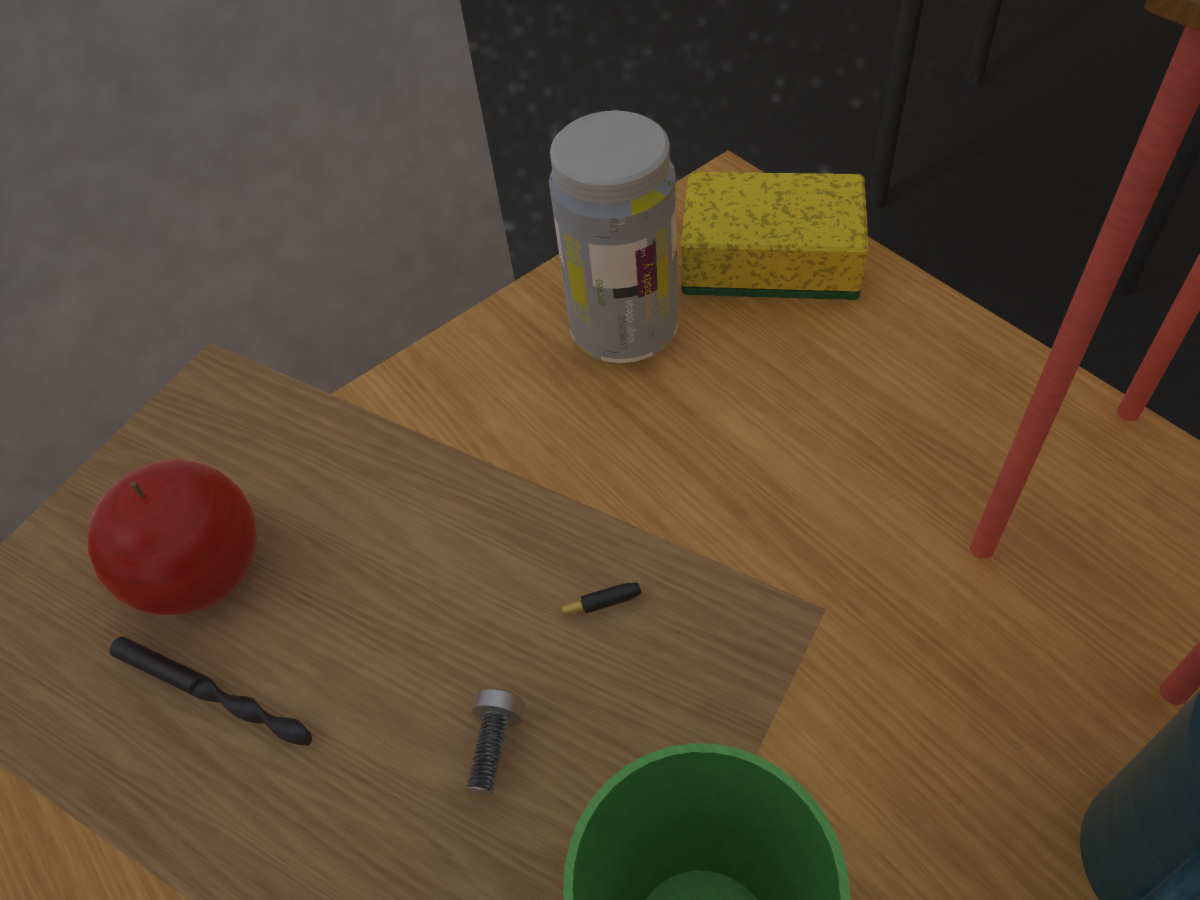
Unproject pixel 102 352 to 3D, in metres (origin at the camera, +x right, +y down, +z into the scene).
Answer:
(-0.436, -0.085, 0.874)

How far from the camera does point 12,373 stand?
83.2cm

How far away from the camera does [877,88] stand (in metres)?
1.755

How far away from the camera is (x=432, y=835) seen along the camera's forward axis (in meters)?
0.426

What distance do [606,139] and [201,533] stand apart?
0.888ft

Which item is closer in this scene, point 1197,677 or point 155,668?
point 1197,677

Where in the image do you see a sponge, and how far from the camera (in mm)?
[774,235], 577 mm

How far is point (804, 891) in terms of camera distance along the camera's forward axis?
34.5 centimetres

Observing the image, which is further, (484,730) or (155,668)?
(155,668)

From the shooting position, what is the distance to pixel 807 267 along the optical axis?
58.0cm

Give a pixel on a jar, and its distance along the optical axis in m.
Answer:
(616, 234), 0.497 m

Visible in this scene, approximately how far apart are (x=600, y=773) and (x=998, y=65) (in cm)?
171.9

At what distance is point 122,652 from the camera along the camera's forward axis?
47.9 cm

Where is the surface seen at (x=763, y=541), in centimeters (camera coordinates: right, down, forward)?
(8.2, 4.6, 50.1)

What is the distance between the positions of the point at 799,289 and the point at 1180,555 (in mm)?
246

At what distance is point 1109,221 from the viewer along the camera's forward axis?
0.325 meters

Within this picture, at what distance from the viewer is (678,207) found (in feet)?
2.167

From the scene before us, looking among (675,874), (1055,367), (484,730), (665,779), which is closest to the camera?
(665,779)

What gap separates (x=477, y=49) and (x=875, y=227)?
0.882 m
